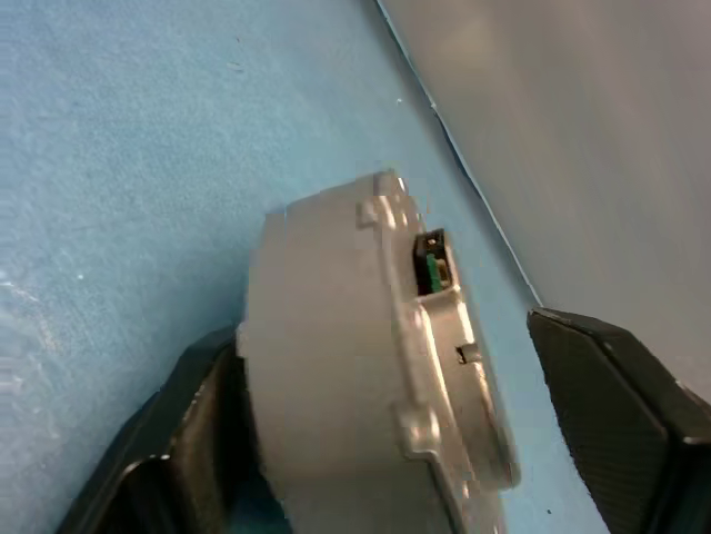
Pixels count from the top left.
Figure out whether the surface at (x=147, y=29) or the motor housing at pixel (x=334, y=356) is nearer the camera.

motor housing at pixel (x=334, y=356)

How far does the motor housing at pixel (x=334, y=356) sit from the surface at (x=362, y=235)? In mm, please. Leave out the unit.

24

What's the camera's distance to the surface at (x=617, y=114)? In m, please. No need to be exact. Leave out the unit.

0.42

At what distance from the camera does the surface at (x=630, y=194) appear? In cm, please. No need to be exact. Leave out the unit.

43

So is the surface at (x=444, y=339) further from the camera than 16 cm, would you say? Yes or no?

no

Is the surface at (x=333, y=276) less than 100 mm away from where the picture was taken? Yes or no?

yes

